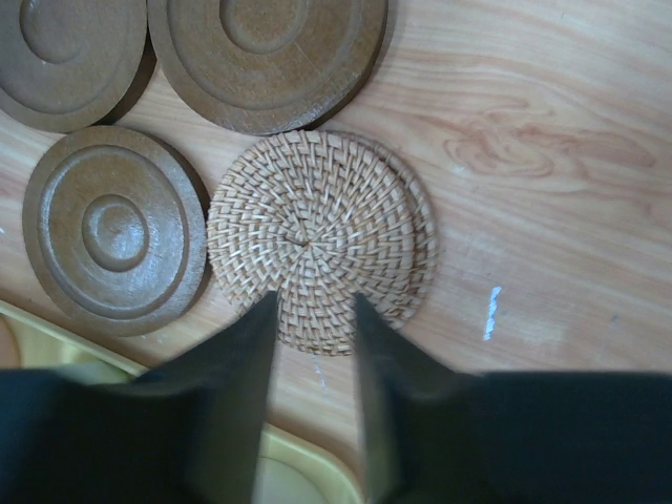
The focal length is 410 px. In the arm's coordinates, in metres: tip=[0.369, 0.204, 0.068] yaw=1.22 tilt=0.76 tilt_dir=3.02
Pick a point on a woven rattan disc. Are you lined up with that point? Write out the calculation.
Woven rattan disc: at (309, 223)
Going straight down, the gripper lands at: (338, 278)
Error right in the picture ≈ -0.014 m
Error up in the picture ≈ 0.026 m
Picture right, in the arm's axes = (cos(yaw), sin(yaw)) = (cos(1.22), sin(1.22)) = (0.344, 0.939)
Picture up, in the arm's axes = (-sin(yaw), cos(yaw)) = (-0.939, 0.344)
Move = error right × picture right + error up × picture up = -0.014 × (0.344, 0.939) + 0.026 × (-0.939, 0.344) = (-0.029, -0.004) m
Goal = tip + move = (0.369, 0.204) + (-0.029, -0.004) = (0.340, 0.200) m
Distance to move = √((-0.029)² + (-0.004)²) = 0.029 m
Lined up (within 0.02 m)? 0.029 ≥ 0.02, so no
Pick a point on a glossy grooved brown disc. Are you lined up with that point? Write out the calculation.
Glossy grooved brown disc: at (116, 221)
Going straight down, the gripper lands at: (338, 278)
Error right in the picture ≈ -0.121 m
Error up in the picture ≈ 0.025 m
Picture right, in the arm's axes = (cos(yaw), sin(yaw)) = (cos(1.22), sin(1.22)) = (0.344, 0.939)
Picture up, in the arm's axes = (-sin(yaw), cos(yaw)) = (-0.939, 0.344)
Move = error right × picture right + error up × picture up = -0.121 × (0.344, 0.939) + 0.025 × (-0.939, 0.344) = (-0.065, -0.105) m
Goal = tip + move = (0.369, 0.204) + (-0.065, -0.105) = (0.304, 0.099) m
Distance to move = √((-0.065)² + (-0.105)²) = 0.123 m
Lined up (within 0.02 m)? 0.123 ≥ 0.02, so no
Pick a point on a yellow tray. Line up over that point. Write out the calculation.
Yellow tray: at (301, 466)
Going straight down, the gripper lands at: (338, 278)
Error right in the picture ≈ -0.020 m
Error up in the picture ≈ -0.104 m
Picture right, in the arm's axes = (cos(yaw), sin(yaw)) = (cos(1.22), sin(1.22)) = (0.344, 0.939)
Picture up, in the arm's axes = (-sin(yaw), cos(yaw)) = (-0.939, 0.344)
Move = error right × picture right + error up × picture up = -0.020 × (0.344, 0.939) + (-0.104) × (-0.939, 0.344) = (0.091, -0.055) m
Goal = tip + move = (0.369, 0.204) + (0.091, -0.055) = (0.460, 0.149) m
Distance to move = √(0.091² + (-0.055)²) = 0.106 m
Lined up to begin with (within 0.02 m)? 0.106 ≥ 0.02, so no
